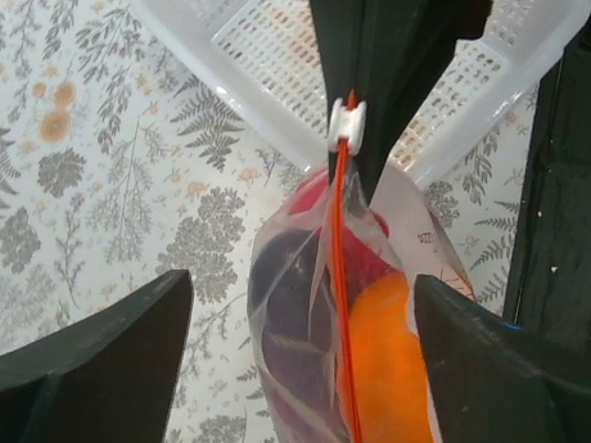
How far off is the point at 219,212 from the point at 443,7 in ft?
1.28

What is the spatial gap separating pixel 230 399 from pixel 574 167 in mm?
388

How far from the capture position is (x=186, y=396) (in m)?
0.49

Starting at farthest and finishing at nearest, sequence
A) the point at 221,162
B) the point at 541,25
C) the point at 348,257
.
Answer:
the point at 221,162 > the point at 541,25 > the point at 348,257

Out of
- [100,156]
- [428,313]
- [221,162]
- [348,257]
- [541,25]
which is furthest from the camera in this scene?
[100,156]

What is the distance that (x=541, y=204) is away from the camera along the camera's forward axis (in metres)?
0.46

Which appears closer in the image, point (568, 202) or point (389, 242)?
point (389, 242)

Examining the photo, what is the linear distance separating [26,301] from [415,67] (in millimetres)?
532

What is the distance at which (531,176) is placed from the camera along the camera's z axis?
0.46 metres

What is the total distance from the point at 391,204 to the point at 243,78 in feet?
1.34

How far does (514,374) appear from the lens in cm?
8.1

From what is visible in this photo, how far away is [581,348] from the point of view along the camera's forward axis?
1.386 ft

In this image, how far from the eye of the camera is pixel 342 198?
16.3 centimetres

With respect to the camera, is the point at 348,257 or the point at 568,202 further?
the point at 568,202

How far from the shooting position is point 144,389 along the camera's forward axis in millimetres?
114

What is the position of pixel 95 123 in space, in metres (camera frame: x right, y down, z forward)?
(-0.230, -0.112, 0.584)

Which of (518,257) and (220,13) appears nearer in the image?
(518,257)

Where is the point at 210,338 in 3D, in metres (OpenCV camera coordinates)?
(-0.084, 0.115, 0.497)

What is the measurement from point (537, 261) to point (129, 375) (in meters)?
0.42

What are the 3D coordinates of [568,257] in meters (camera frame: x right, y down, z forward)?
(0.243, 0.032, 0.441)

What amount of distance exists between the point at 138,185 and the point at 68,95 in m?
0.16

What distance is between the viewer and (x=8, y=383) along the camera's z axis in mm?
68

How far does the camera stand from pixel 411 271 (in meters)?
0.18
